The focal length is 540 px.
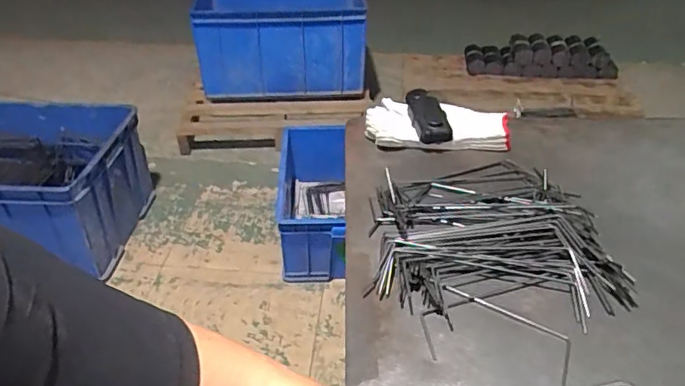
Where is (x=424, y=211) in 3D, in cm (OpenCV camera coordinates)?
(10.3, 2.4, 67.1)

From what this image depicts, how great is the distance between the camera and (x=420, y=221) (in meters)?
0.664

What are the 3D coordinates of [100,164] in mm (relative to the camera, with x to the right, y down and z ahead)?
(-913, -109, 2028)

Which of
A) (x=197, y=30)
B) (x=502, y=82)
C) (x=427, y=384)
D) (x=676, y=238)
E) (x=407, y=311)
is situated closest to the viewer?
(x=427, y=384)

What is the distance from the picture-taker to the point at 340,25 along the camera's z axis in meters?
2.112

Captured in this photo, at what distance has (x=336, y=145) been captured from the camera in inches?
73.32

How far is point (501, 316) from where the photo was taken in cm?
54.8

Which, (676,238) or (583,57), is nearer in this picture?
(676,238)

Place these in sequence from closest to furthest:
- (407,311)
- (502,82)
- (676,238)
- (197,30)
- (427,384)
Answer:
(427,384)
(407,311)
(676,238)
(197,30)
(502,82)

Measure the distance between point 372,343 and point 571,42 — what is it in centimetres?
217.7

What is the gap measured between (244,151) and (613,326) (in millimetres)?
1734

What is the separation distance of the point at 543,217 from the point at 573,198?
0.169ft

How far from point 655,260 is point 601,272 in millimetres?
80

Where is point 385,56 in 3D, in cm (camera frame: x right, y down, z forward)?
(22.9, -72.8, 287.1)

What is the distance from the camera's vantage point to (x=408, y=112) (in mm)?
843

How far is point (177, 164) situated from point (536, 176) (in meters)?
1.706

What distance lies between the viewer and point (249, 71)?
2.319 m

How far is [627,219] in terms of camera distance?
0.652 m

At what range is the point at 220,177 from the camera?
213.5 cm

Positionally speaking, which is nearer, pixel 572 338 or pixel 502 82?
pixel 572 338

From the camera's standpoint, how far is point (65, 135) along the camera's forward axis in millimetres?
2234

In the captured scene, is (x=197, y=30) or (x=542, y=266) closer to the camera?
(x=542, y=266)

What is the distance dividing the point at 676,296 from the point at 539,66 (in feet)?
6.493
